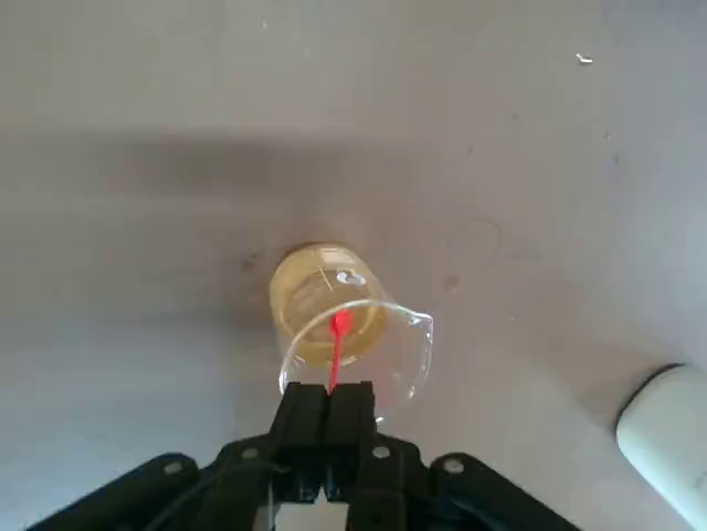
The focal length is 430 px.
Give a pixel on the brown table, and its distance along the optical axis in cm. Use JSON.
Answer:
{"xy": [133, 100], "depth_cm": 22.3}

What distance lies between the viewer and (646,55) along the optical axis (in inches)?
11.43

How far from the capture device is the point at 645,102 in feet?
0.999

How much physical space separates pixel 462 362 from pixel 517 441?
13.0 cm

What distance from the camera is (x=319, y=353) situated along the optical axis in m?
0.255

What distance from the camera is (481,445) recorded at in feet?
1.329

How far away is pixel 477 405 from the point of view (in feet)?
1.252

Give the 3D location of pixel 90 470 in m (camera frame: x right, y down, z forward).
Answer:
(-0.191, 0.144, 0.303)

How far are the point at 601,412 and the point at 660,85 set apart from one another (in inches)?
12.13

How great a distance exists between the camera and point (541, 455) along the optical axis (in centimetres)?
43.6

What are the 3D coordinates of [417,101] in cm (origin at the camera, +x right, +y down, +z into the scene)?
(3.7, -10.4, 26.2)

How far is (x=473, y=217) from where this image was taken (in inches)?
11.97

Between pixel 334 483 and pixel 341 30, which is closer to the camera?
pixel 334 483

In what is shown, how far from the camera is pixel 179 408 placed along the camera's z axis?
0.303m

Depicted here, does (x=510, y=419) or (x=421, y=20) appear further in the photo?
(x=510, y=419)

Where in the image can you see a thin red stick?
(337, 346)

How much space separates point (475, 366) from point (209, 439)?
22.1 centimetres

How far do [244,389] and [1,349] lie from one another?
149 mm
